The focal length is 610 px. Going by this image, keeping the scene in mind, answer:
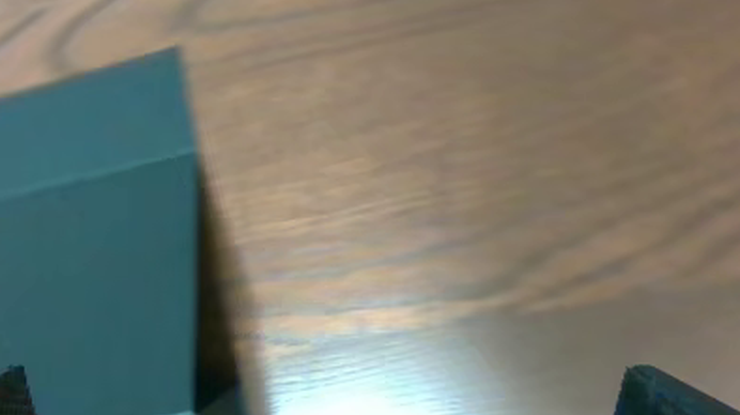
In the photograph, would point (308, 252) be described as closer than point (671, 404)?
No

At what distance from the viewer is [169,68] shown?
0.43m

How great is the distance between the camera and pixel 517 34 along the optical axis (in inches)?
15.62

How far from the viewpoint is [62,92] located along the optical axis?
438 millimetres

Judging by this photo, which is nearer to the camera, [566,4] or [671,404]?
[671,404]

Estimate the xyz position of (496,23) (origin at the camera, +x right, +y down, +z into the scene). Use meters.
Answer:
(0.081, -0.119, 0.398)

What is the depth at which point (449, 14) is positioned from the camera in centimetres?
40.2

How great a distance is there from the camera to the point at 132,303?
1.245ft

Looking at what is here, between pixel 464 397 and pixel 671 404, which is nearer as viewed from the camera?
pixel 671 404

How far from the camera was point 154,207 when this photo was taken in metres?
0.41

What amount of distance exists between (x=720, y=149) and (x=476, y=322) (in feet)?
0.59

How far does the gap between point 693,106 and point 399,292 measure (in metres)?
0.21

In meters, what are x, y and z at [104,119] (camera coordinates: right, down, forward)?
(-0.196, -0.065, 0.433)

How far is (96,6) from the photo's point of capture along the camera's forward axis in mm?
435

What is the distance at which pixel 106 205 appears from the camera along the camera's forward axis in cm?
41.9

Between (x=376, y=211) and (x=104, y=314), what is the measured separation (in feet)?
0.62

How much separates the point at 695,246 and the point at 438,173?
0.524 ft

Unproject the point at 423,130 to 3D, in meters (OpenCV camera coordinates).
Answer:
(0.034, -0.051, 0.405)

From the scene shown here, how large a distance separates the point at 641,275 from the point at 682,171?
68 mm

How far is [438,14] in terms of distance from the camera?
1.322 ft

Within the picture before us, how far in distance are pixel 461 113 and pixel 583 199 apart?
93 millimetres
